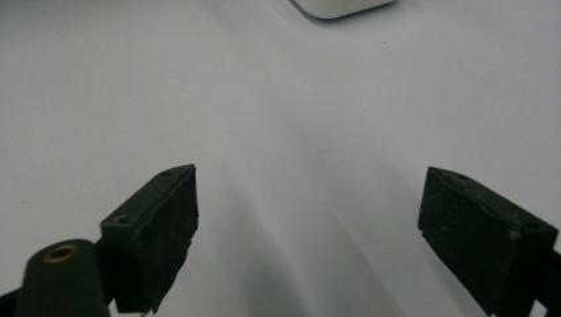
- Say the depth of pixel x=95, y=61.
- Around 0.201 meters.
- How far away from the viewer does pixel x=342, y=119 sit?
- It's about 0.174 meters away.
- I want to know how far pixel x=212, y=98 is from the camera.
- It's roughly 0.184 meters from the lens.
- What's the z-distance of pixel x=257, y=97 from the camera?
- It's roughly 0.184 meters from the lens.
- Please report the distance between the lens and pixel x=342, y=53.
- About 0.205 meters.
- Measure the straight-line distance from pixel x=95, y=61 to pixel x=212, y=79.
- Somewhere around 0.087 meters.
- how far between pixel x=342, y=53 and pixel x=212, y=98
- My estimate is 0.097 meters.
